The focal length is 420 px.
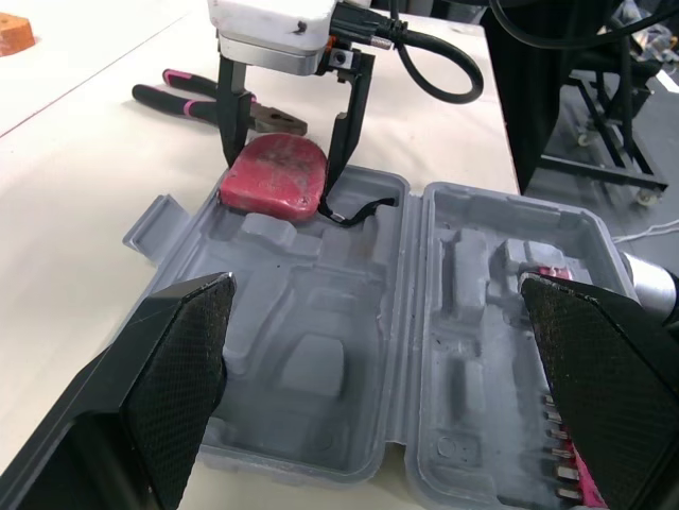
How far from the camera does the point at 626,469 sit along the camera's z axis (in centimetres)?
6.5

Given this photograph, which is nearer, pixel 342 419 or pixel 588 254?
pixel 342 419

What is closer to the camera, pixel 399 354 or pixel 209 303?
pixel 209 303

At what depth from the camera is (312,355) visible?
7.83 inches

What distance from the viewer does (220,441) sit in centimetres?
15.9

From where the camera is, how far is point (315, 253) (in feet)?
0.77

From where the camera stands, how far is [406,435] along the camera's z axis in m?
0.16

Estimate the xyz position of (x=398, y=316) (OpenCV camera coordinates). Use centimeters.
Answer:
(2.9, 3.0, 20.5)

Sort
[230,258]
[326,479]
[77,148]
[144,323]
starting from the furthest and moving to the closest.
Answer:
[77,148]
[230,258]
[326,479]
[144,323]

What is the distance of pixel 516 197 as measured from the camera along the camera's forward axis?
0.27 meters

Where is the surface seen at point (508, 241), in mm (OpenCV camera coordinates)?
(101, -8, 251)

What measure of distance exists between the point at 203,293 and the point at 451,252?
0.617 feet

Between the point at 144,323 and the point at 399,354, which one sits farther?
the point at 399,354

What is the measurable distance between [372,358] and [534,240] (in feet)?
0.51

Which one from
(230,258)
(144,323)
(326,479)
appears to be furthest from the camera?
(230,258)

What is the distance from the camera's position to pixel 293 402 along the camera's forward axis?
0.601 feet

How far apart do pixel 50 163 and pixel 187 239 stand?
0.473 ft

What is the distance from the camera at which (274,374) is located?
7.52 inches

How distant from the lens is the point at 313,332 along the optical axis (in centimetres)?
20.8

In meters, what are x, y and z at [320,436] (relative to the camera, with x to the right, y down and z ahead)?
(-0.008, 0.076, 0.175)

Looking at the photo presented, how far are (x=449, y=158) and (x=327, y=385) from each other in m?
0.24

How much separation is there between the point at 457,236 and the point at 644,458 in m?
0.20

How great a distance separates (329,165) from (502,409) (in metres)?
0.17
